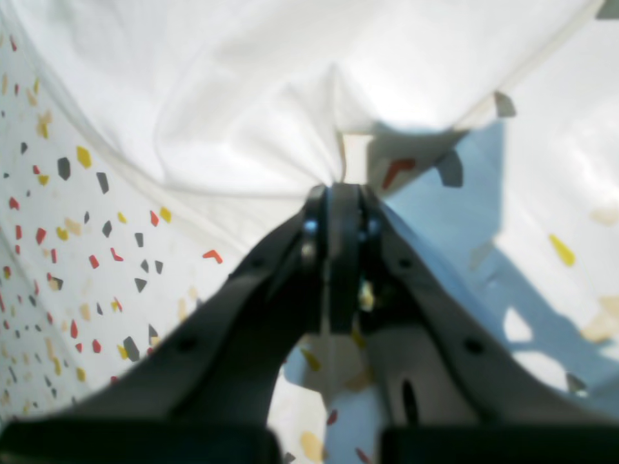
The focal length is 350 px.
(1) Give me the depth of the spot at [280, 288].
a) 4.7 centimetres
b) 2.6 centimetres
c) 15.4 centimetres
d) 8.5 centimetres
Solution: d
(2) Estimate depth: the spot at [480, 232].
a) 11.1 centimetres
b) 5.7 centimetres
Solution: a
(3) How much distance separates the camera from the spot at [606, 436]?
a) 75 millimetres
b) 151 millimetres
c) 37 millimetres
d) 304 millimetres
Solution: c
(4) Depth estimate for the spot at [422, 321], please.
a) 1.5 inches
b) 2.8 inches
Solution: b
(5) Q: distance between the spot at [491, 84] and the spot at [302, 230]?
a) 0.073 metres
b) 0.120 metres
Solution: a
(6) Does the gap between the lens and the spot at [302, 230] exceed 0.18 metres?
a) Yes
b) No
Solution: b
